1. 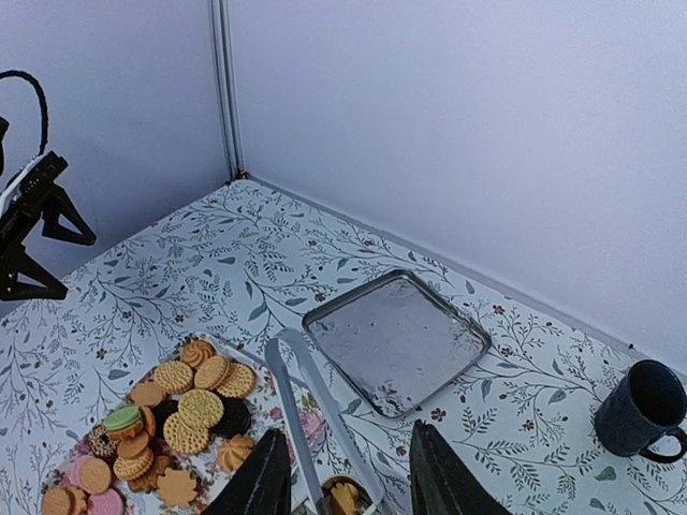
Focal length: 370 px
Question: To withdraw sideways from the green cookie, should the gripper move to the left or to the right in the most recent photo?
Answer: Right

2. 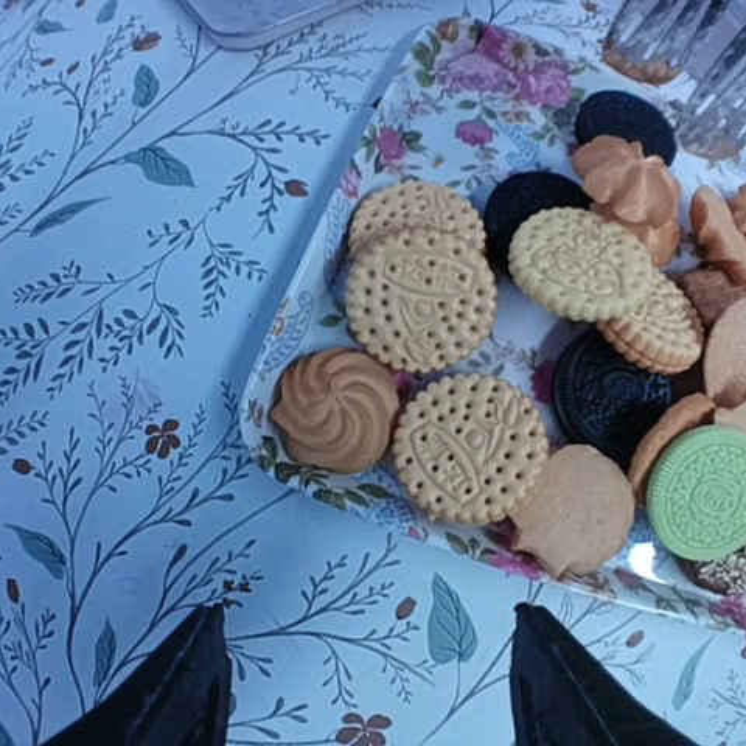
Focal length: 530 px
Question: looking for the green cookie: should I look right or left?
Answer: Right

